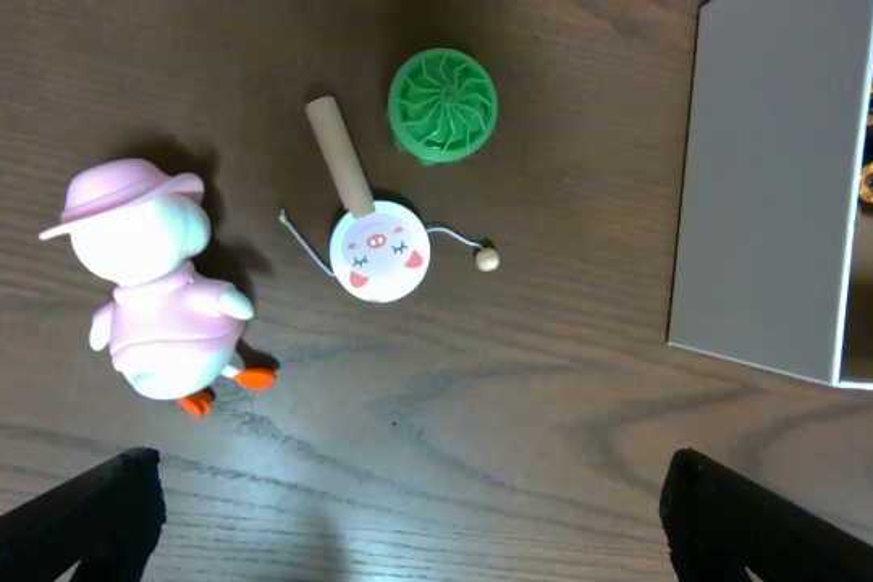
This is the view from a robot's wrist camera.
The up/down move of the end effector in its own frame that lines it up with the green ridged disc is 4.4 cm up.
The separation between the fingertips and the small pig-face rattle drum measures 17.2 cm.
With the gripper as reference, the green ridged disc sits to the right.
